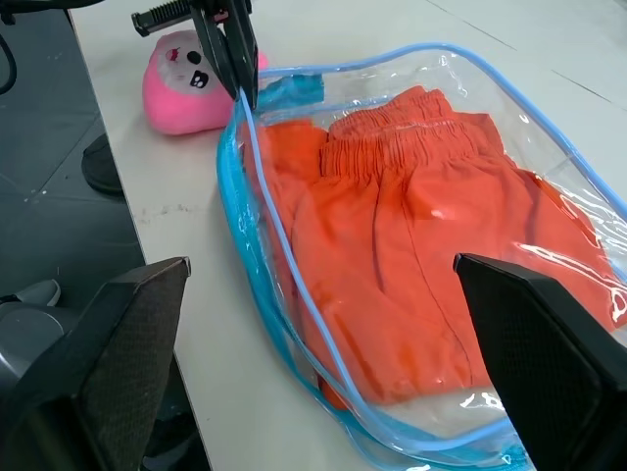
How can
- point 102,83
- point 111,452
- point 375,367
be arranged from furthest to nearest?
1. point 102,83
2. point 375,367
3. point 111,452

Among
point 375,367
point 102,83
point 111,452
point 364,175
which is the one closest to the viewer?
point 111,452

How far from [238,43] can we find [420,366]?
20.8 centimetres

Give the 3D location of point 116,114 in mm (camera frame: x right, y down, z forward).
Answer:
(-166, -103, 335)

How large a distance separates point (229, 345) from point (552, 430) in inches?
6.91

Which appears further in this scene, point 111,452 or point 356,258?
point 356,258

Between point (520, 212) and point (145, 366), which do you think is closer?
point (145, 366)

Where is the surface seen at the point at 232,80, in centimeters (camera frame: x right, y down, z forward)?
(-4.6, -9.4, 24.1)

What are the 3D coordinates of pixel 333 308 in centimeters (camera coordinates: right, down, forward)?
(1.3, 3.8, 19.6)

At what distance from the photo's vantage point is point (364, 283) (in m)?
0.206

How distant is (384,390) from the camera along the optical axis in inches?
7.02

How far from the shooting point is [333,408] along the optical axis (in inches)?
7.34

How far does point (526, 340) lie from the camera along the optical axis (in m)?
0.072

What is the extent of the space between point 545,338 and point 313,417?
150mm

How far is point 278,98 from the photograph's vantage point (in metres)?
0.291

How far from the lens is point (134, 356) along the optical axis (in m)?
0.069

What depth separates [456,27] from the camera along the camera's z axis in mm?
435

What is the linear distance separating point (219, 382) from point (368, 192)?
0.453ft

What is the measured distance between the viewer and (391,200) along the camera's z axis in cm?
23.3

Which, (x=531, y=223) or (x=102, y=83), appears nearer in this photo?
(x=531, y=223)

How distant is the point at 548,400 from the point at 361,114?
241 millimetres

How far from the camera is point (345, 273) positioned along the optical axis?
209 millimetres

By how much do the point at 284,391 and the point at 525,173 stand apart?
20.0cm
